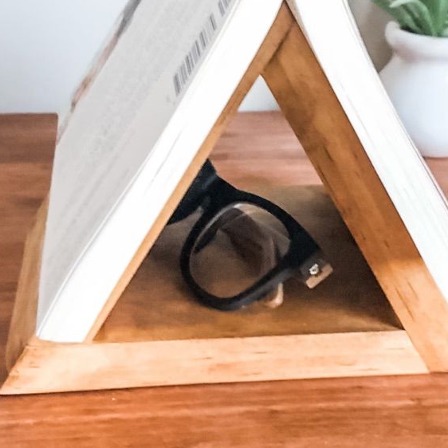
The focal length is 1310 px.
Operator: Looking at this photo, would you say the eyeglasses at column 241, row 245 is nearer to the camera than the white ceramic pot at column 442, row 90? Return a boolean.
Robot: True
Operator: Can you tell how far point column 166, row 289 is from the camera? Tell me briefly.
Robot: Approximately 520 mm.
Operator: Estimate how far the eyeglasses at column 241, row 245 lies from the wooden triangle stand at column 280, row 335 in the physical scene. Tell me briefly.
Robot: Estimated: 59 mm.
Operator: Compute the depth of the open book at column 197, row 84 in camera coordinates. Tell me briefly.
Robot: 455 mm.
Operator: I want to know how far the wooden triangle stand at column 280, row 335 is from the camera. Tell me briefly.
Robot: It's 497 mm away.
